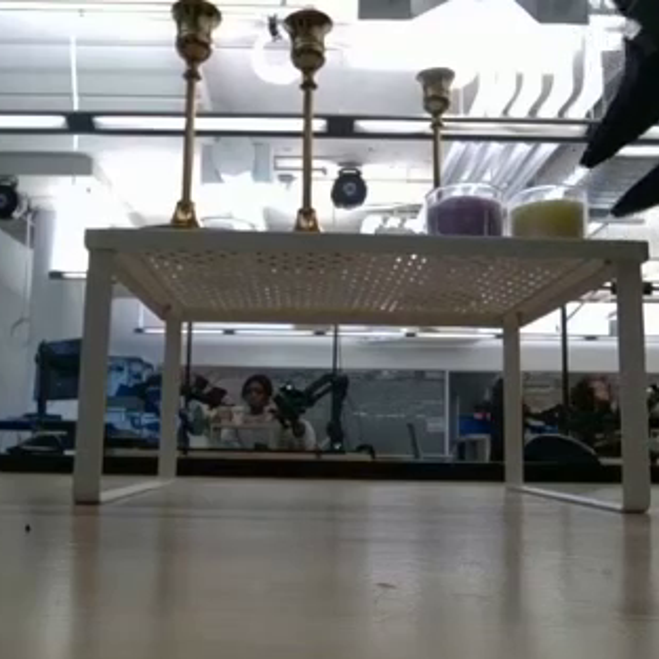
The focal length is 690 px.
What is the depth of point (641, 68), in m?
0.41
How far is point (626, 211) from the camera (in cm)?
42.9
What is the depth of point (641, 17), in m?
0.36
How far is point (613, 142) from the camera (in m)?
0.45
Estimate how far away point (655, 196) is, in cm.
41.5
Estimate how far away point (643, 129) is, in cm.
44.7
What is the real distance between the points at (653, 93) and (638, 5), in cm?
8.5
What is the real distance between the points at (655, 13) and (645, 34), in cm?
7.9
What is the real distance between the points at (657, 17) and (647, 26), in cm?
0.7
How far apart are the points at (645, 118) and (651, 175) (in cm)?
6.0
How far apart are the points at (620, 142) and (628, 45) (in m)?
0.06
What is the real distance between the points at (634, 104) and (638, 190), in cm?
6.1
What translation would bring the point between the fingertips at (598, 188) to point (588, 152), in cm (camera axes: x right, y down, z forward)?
-0.5, -2.5, 0.4
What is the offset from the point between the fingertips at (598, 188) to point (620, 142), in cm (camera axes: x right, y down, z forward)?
1.4, -3.1, 0.1
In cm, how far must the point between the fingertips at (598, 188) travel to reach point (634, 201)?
3.5
